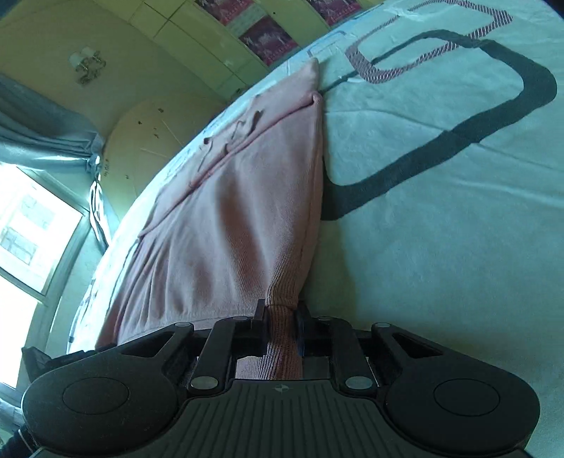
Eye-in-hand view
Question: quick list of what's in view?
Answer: pink cloth, pale fabric with black pattern, black gripper, window, curtain, wall

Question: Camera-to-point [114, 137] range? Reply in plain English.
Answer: I'd say 129.2cm.

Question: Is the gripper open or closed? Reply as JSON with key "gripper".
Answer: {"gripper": "closed"}

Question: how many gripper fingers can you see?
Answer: There are two gripper fingers visible.

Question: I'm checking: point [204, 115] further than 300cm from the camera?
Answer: no

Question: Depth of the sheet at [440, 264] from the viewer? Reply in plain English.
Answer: Depth: 11.9cm.

